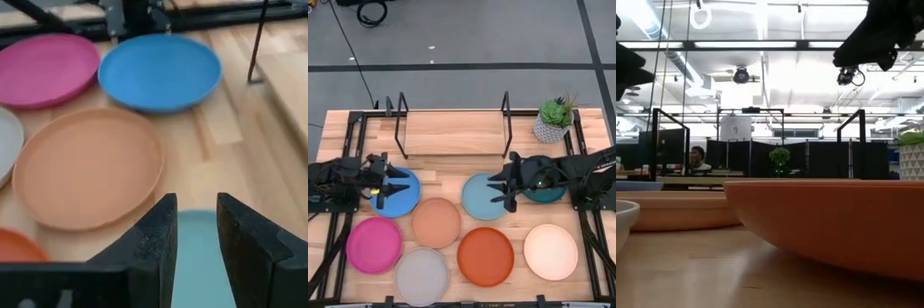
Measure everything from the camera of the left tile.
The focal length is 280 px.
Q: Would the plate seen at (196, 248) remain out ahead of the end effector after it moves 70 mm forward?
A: Yes
